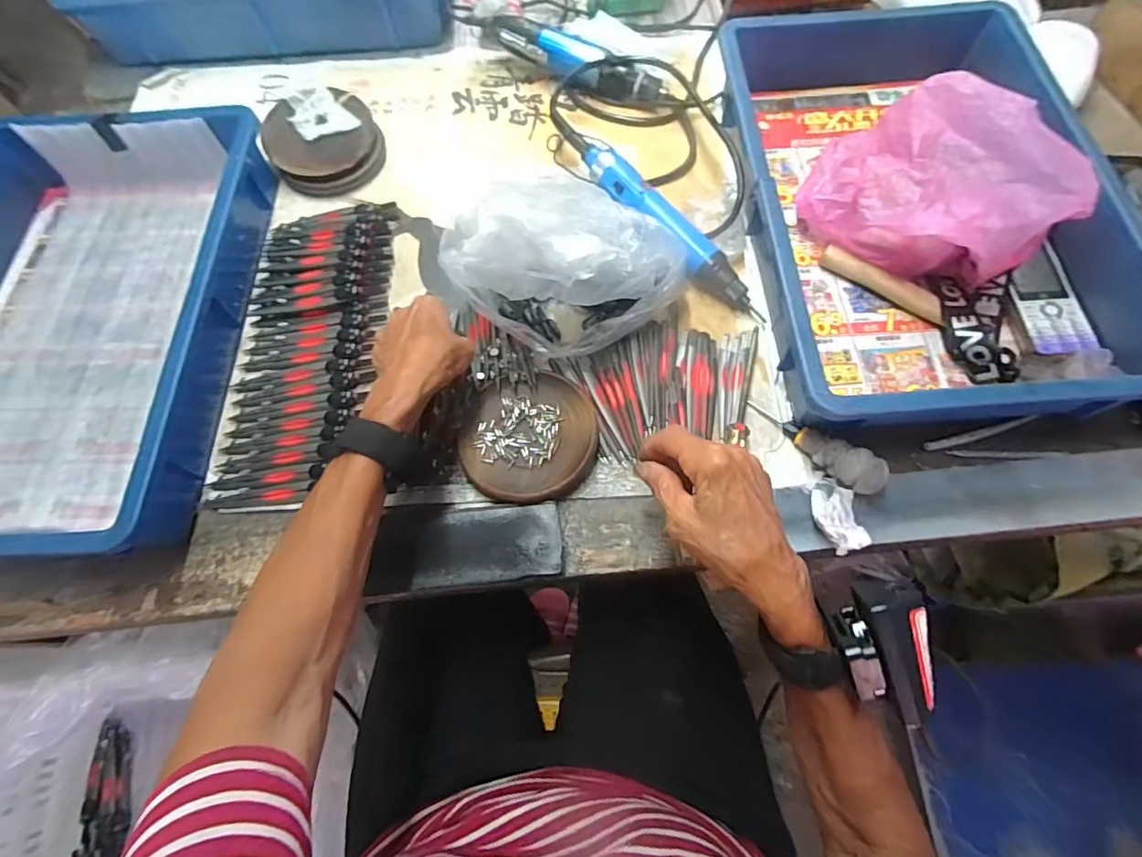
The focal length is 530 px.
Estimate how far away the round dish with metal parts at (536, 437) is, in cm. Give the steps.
Edge pixels: (457, 437), (598, 437)
Real size across the view ~ 11.6 cm
Apparent size = 598 - 457 = 141 px
Depth = focal length * real size / apparent size = 530 * 11.6 / 141 = 43.6 cm
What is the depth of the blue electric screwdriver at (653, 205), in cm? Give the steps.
Edge pixels: (586, 145), (754, 312)
Real size across the view ~ 22.4 cm
Apparent size = sqrt((754 - 586)**2 + (312 - 145)**2) = 237 px
Depth = focal length * real size / apparent size = 530 * 22.4 / 237 = 50.1 cm
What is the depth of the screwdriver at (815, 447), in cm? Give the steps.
Edge pixels: (749, 405), (887, 482)
Real size across the view ~ 12.8 cm
Apparent size = sqrt((887 - 749)**2 + (482 - 405)**2) = 158 px
Depth = focal length * real size / apparent size = 530 * 12.8 / 158 = 42.9 cm
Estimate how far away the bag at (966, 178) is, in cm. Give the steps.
Edge pixels: (819, 244), (1035, 100)
Real size across the view ~ 22.2 cm
Apparent size = sqrt((1035 - 819)**2 + (244 - 100)**2) = 260 px
Depth = focal length * real size / apparent size = 530 * 22.2 / 260 = 45.3 cm
